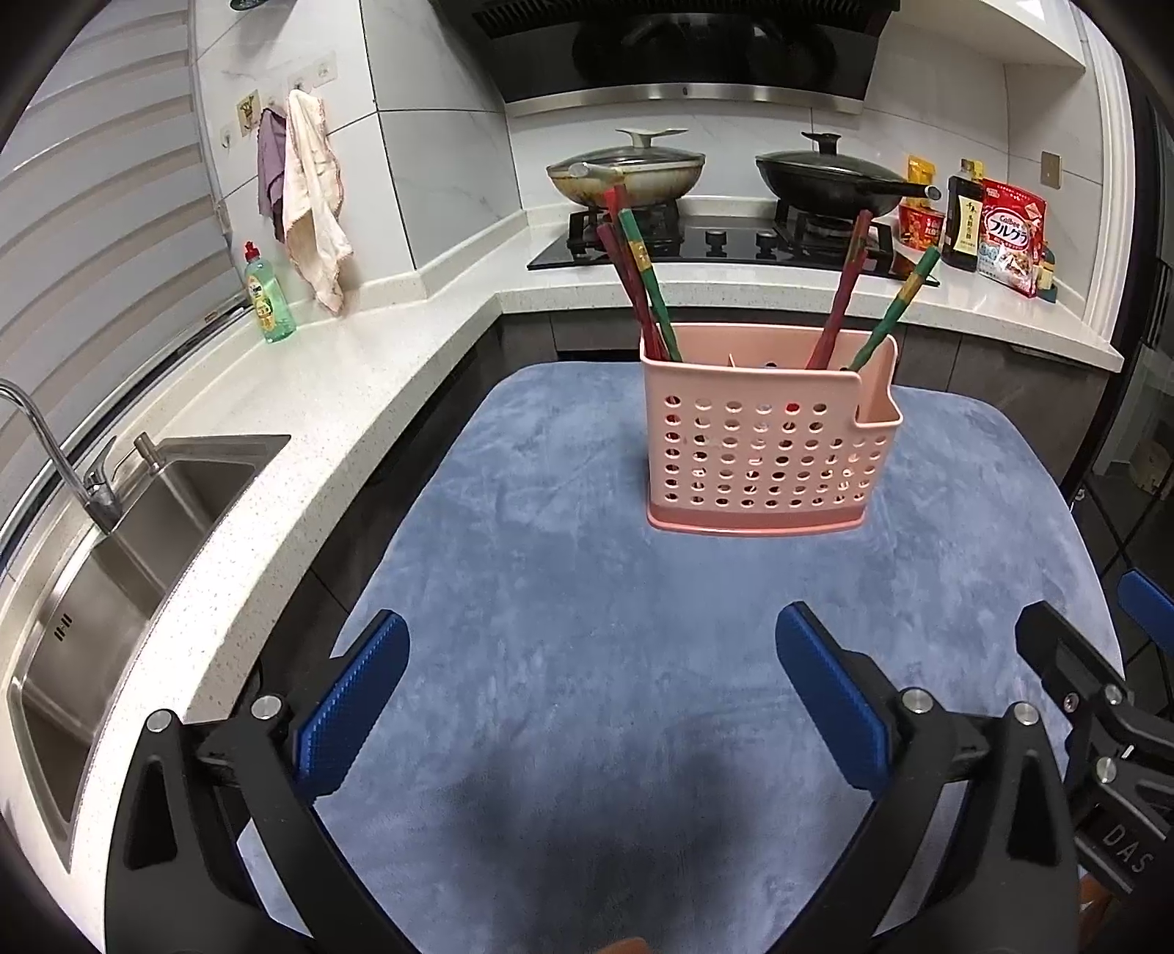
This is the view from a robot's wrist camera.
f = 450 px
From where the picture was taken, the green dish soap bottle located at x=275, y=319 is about 719 millimetres away.
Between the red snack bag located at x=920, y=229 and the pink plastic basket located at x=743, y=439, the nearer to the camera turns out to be the pink plastic basket.
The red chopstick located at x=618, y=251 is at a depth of 265 millimetres.
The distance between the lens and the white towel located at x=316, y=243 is 600 millimetres.
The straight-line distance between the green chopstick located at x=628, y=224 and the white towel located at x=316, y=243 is 662 millimetres.
